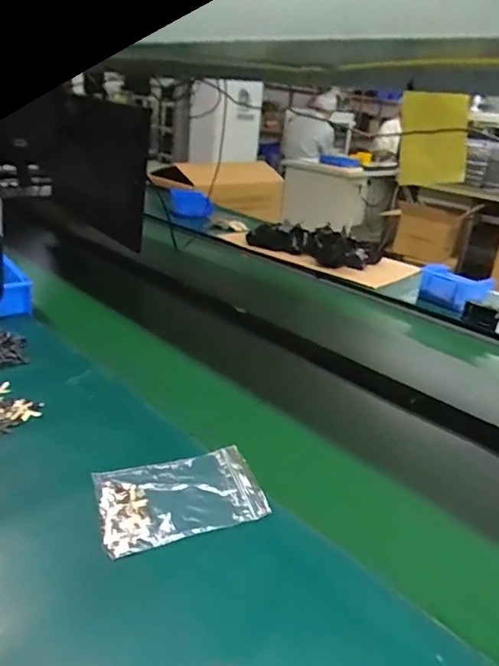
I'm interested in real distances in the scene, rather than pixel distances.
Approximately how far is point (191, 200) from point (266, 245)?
188 mm

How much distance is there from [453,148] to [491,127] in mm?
1516

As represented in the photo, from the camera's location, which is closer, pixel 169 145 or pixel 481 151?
pixel 169 145

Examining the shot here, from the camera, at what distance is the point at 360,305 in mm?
1211

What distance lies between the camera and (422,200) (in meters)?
2.340

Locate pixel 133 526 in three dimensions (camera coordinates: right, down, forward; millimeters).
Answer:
(-102, 170, 447)

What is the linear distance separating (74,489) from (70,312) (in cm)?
29.2

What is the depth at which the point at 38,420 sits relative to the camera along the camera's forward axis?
547 mm

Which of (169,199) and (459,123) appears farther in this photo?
(169,199)

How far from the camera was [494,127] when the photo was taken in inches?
82.19

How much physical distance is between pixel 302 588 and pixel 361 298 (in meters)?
0.869

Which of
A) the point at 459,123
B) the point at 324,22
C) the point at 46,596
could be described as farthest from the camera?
the point at 459,123

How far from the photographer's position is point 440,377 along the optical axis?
1372mm

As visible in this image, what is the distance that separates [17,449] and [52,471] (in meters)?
0.052

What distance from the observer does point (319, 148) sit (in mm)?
2399

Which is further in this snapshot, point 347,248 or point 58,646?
point 347,248

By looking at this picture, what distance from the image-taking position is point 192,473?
515 millimetres

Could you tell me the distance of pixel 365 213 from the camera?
91.34 inches

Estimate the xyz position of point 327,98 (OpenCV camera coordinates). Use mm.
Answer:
(352, -1052, 2278)

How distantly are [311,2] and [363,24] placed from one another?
0.073m

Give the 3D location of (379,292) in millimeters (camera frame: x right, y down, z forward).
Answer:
(277, -87, 1077)

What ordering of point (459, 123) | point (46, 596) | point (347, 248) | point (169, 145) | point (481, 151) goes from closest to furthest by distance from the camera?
point (46, 596), point (459, 123), point (347, 248), point (169, 145), point (481, 151)

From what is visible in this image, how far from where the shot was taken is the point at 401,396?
2.741 ft
